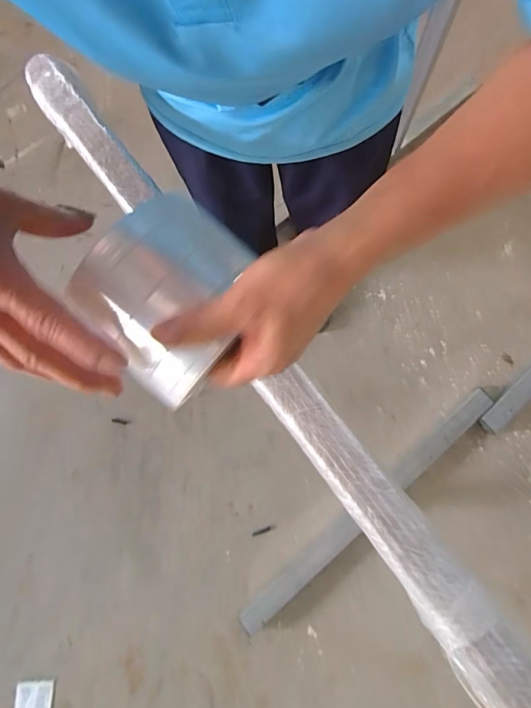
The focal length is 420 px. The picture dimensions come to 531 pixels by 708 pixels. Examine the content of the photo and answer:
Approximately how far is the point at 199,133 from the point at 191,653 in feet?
3.530

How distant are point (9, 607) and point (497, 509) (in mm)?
1138

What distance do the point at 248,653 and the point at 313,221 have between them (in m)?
0.934

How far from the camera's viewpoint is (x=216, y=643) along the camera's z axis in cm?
104.8

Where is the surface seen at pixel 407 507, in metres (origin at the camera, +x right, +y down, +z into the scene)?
(0.116, 0.117, 0.358)

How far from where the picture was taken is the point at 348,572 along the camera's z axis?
3.475 ft

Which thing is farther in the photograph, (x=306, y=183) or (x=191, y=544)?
(x=191, y=544)

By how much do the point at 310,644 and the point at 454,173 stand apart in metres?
1.094

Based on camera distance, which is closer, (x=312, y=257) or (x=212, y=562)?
(x=312, y=257)

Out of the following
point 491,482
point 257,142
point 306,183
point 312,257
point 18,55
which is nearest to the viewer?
point 312,257

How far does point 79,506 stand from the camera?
1142mm

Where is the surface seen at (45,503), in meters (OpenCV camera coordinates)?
(-0.534, 0.343, 1.138)

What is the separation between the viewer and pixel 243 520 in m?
1.105

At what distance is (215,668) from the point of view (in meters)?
1.036

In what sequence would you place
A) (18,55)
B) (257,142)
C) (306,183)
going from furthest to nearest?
(18,55) > (306,183) > (257,142)

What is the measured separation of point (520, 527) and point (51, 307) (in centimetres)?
114.6

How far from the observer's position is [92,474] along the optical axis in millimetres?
1155

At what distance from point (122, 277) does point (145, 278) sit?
0.014 m

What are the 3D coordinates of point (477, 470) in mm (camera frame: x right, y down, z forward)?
(526, 270, 1068)

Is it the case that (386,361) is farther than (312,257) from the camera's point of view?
Yes

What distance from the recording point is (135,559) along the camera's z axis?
1.116m

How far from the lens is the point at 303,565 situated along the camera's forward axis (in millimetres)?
1051

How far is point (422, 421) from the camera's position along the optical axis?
108.7 centimetres
